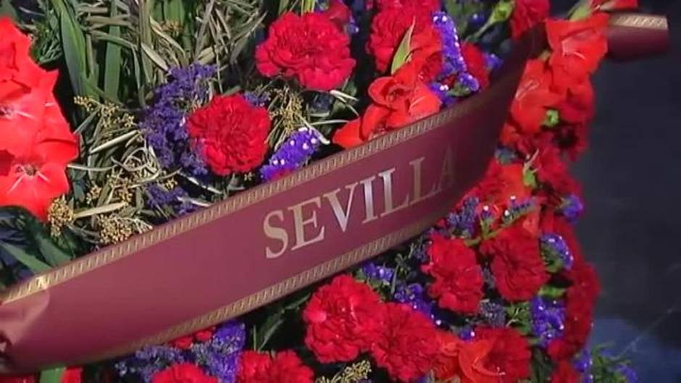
1. teleop here, will the red carnation at (306, 51) fit between the pads at 0.05 meters open?
[a] Yes
[b] No
[b]
2. For my lab report, what is the width of the green leaf at (403, 51) in m?
0.01 meters
3. How long does the green leaf at (403, 51) measure from end to end?
[a] 0.04 meters
[b] 0.02 meters
[a]
